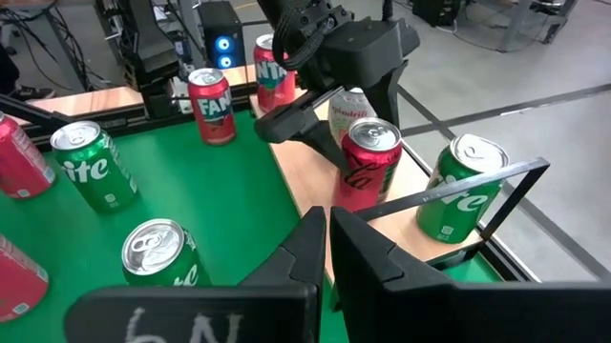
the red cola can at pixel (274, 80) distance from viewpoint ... 49.5 cm.
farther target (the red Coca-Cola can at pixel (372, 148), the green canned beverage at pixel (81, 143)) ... The green canned beverage.
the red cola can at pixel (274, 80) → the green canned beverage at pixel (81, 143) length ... 27.6 cm.
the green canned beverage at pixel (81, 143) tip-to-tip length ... 12.9 cm.
